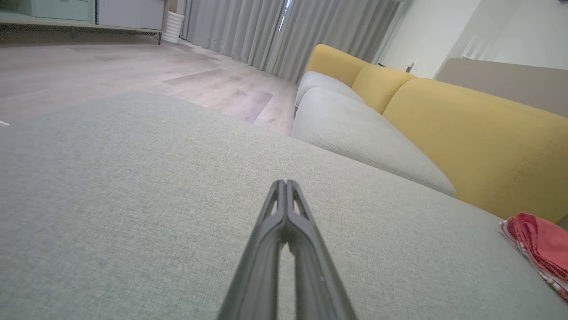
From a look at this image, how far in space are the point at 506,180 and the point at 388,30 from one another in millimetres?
3226

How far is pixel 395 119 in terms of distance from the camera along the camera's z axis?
1.39 m

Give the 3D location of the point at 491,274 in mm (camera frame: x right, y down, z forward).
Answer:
(287, 145, 284)

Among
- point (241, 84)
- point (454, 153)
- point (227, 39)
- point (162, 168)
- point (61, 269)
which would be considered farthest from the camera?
point (227, 39)

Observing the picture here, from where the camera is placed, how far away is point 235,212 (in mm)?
225

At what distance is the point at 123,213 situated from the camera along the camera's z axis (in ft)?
0.61

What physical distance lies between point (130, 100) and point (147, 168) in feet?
0.72

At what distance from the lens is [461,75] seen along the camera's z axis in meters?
1.39

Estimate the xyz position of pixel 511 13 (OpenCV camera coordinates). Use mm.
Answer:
(1575, -1079, 1370)

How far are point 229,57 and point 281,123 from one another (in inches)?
92.46

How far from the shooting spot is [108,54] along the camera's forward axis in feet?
5.22

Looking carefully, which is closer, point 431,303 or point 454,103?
point 431,303

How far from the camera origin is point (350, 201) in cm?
31.1

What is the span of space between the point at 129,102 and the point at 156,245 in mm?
310

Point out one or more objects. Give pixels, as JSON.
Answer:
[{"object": "garment", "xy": [539, 244]}]

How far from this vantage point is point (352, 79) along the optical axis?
2.56m

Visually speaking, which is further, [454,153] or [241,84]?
[241,84]

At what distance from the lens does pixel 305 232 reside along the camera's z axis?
73 millimetres
